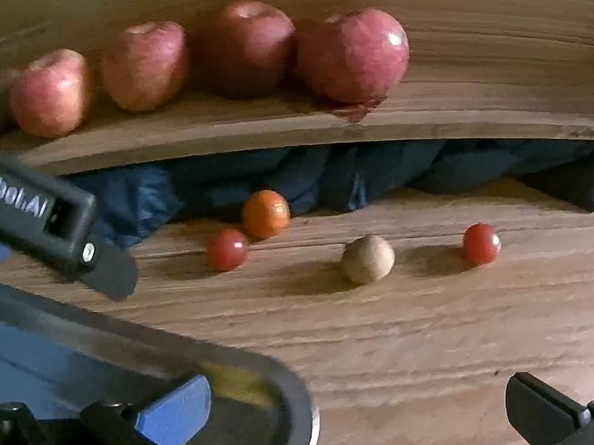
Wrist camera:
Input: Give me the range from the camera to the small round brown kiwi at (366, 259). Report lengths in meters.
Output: 0.255 m.
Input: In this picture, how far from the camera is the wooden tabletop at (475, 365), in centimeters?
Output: Looks like 23.0 cm.
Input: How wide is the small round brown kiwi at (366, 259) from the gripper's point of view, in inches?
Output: My estimate is 1.2 in.
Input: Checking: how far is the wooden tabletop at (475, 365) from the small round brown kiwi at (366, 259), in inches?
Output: Around 3.3 in.
